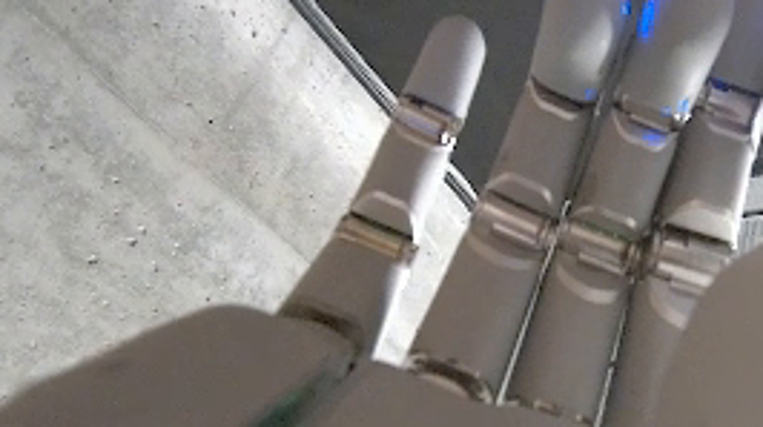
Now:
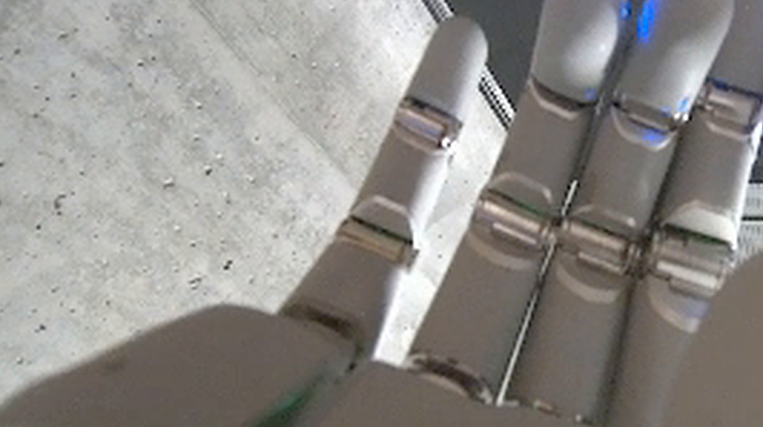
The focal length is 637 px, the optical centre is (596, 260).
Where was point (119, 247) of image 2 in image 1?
[46, 329]
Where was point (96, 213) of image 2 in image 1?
[19, 297]
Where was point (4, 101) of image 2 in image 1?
out of view
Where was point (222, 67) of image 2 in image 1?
[137, 140]
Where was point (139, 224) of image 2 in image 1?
[65, 304]
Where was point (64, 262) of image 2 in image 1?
out of view
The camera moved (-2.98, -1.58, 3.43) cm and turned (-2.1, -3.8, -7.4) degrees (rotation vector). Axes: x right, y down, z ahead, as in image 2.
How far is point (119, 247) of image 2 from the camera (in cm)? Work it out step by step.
Match in image 1: (46, 329)
Lens distortion: small
Corrected for the turn = (46, 329) rotated by (2.1, 3.8, 7.4) degrees = (114, 238)
Shift in y = 238 - 247 = -9 px, too small to triangulate
Depth by eye: about 56.7 cm
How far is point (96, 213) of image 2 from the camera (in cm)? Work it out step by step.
Match in image 1: (19, 297)
Lens distortion: small
Corrected for the turn = (19, 297) rotated by (2.1, 3.8, 7.4) degrees = (93, 204)
Shift in y = 204 - 213 = -9 px, too small to triangulate
Depth by eye: about 54.9 cm
